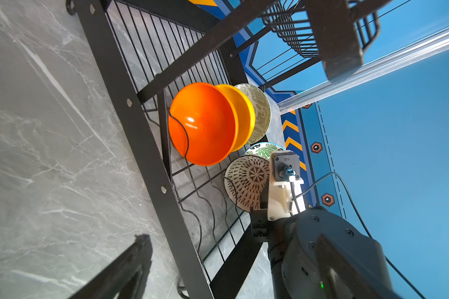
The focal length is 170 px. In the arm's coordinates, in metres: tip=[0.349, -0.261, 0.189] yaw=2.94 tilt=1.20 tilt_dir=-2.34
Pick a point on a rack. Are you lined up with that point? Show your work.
Rack: pixel (146, 146)
Where the gripper would land if it went straight down: (111, 238)
Error right in the picture ≈ -0.011 m, after correcting for the viewing angle (in raw pixels, the point is right of the landing spot)
Error up in the picture ≈ 0.085 m
Picture right, in the arm's axes = (cos(yaw), sin(yaw)) = (cos(2.94), sin(2.94)) = (-0.980, 0.200)
Picture up, in the arm's axes = (-sin(yaw), cos(yaw)) = (-0.200, -0.980)
Move = error right · picture right + error up · picture up = -0.011 · (-0.980, 0.200) + 0.085 · (-0.200, -0.980) = (-0.006, -0.085) m
New position = tip + move = (0.349, -0.261) + (-0.006, -0.085) = (0.343, -0.346) m
Length of the move = √((-0.006)² + (-0.085)²) = 0.085 m
Lined up (within 0.02 m)? 0.085 ≥ 0.02, so no
